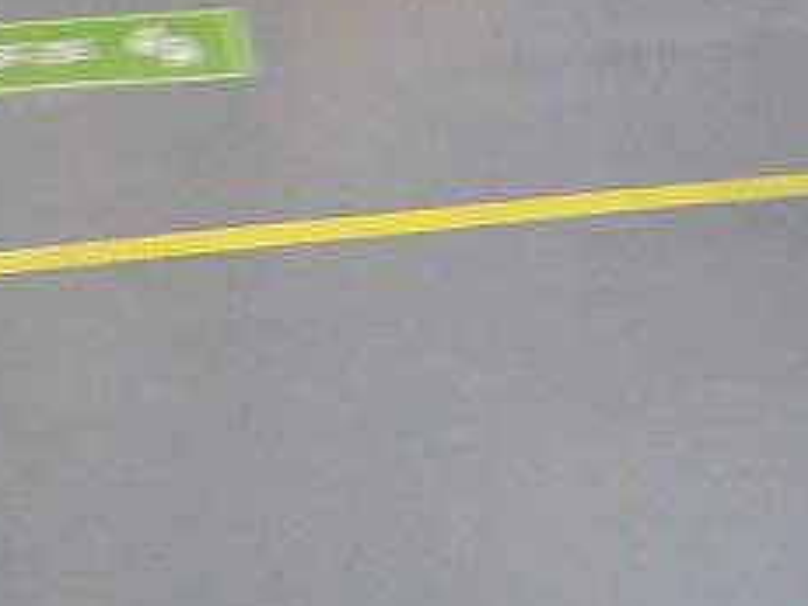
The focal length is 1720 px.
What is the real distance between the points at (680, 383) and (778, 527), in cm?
28.0
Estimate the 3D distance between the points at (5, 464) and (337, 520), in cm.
41.5
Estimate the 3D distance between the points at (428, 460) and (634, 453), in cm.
24.2
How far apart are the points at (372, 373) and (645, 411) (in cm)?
34.5
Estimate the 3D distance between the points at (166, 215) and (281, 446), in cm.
45.8
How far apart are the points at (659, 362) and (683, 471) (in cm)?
21.3
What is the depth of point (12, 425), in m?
2.089
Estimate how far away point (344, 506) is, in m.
1.911
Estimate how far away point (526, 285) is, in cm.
235.0
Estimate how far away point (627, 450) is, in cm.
199.9
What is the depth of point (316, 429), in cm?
204.8
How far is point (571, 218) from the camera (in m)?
2.482
